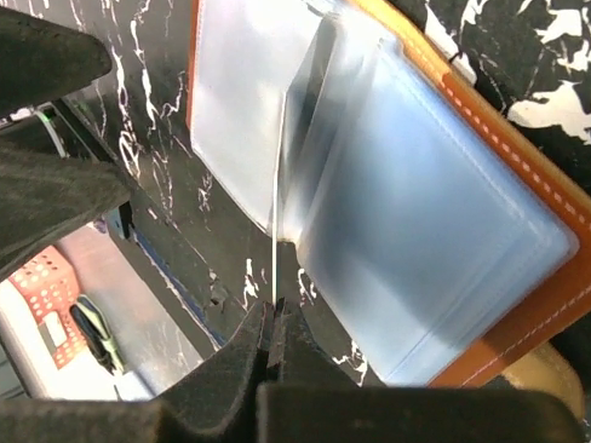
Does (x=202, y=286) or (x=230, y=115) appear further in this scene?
(x=202, y=286)

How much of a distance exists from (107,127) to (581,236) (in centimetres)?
32.0

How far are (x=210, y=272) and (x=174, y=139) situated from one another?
0.09m

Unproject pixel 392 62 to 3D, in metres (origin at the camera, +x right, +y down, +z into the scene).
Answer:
(0.023, -0.038, 0.128)

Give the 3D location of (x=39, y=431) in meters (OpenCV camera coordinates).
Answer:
(-0.016, 0.013, 0.031)

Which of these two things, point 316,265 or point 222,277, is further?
point 222,277

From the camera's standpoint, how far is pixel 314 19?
0.15 metres

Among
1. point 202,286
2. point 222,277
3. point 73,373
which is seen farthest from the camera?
point 73,373

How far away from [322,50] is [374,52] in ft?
0.07

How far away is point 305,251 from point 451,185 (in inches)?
2.90

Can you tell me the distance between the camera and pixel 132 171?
1.160 feet

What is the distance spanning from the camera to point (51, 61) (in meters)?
0.18

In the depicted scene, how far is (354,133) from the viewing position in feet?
0.48

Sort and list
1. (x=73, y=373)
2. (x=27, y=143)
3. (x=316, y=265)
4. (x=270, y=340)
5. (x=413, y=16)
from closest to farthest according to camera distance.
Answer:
(x=270, y=340) → (x=413, y=16) → (x=316, y=265) → (x=27, y=143) → (x=73, y=373)

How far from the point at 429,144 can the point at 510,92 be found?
0.069 feet

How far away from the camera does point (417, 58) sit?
0.420ft

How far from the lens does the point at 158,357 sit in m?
0.55

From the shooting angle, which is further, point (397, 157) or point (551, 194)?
point (397, 157)

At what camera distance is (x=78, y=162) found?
13.8 centimetres

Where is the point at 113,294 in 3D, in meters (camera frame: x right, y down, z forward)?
(-0.210, 0.085, 0.604)

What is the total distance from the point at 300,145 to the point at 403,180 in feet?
0.14

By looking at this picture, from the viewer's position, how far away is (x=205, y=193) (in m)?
0.27

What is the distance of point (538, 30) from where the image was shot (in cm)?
10.6
